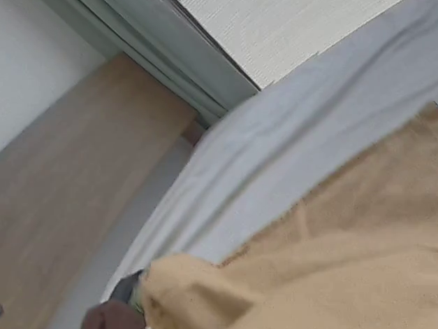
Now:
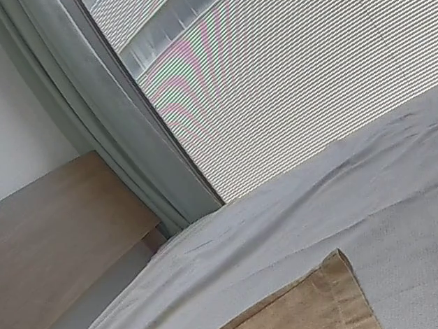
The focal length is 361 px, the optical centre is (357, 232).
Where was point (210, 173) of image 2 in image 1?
[240, 61]
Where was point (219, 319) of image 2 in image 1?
[309, 177]
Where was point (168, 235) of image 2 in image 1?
[208, 124]
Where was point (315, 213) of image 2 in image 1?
[384, 78]
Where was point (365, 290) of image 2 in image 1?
out of view
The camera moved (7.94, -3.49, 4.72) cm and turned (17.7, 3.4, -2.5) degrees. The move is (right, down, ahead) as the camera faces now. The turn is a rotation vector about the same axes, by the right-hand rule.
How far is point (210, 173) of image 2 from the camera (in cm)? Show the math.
In image 1: (240, 61)
Lens distortion: too large to triangulate
Depth by eye ~ 131.5 cm
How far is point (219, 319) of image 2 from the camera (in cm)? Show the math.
In image 1: (309, 177)
Lens distortion: too large to triangulate
Depth by eye ~ 42.3 cm
